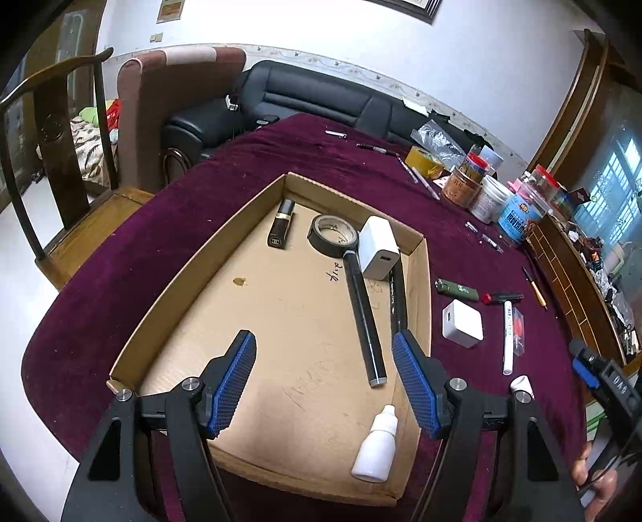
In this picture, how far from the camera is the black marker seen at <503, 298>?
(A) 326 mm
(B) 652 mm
A
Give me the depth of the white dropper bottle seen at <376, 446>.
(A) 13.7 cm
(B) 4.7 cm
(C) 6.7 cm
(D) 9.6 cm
A
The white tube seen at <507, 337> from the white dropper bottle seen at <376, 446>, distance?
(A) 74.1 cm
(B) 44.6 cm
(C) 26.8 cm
C
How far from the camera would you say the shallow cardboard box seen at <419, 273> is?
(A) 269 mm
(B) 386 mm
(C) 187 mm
A
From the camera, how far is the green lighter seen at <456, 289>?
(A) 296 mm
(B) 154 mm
A
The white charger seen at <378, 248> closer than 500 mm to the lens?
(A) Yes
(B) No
A
